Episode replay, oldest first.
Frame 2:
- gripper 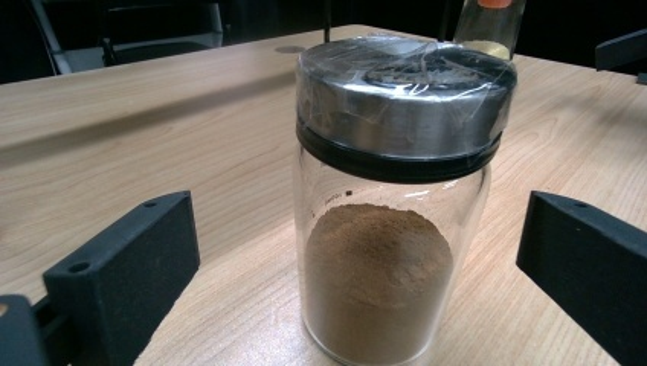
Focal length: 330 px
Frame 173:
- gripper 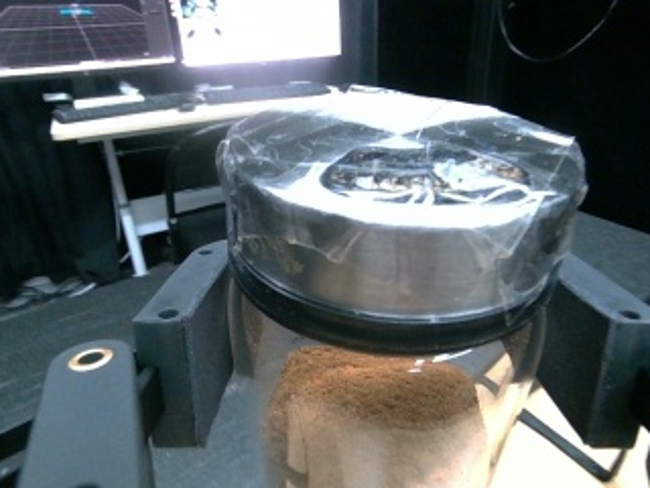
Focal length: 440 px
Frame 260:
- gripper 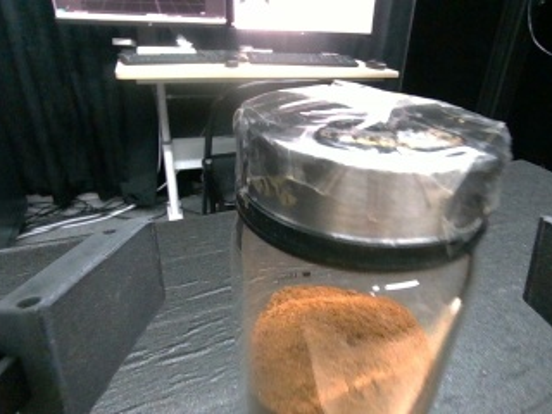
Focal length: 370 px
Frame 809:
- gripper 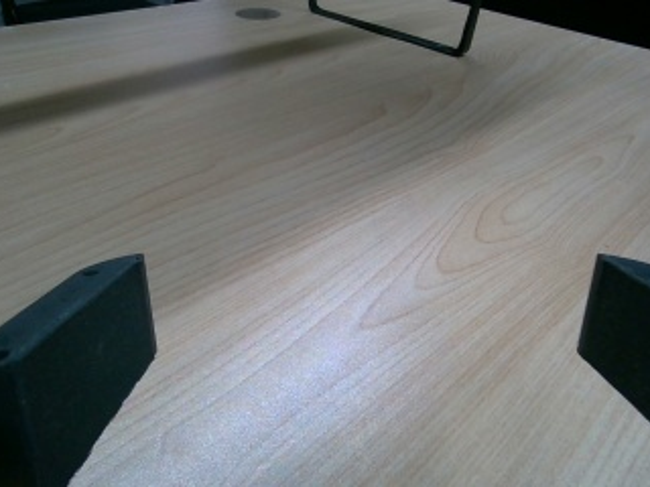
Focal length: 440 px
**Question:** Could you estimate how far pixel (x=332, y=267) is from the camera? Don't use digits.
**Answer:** sixteen centimetres

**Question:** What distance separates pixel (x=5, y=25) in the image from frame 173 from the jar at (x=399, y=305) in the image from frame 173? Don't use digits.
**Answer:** one hundred eighty-three centimetres

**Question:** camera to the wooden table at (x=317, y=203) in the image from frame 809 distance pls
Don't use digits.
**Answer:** nineteen centimetres

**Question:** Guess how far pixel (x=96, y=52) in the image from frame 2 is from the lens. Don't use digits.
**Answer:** one hundred thirty-seven centimetres

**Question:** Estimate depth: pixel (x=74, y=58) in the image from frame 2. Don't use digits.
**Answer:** one hundred thirty-six centimetres

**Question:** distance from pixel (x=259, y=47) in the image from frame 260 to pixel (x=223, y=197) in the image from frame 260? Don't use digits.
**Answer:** ninety-eight centimetres

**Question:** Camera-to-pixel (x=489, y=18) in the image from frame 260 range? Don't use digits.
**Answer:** one hundred five centimetres

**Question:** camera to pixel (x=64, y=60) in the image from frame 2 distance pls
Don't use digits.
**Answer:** one hundred thirty-five centimetres

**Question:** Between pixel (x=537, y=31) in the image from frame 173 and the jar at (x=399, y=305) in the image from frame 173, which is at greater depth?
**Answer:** pixel (x=537, y=31) in the image from frame 173

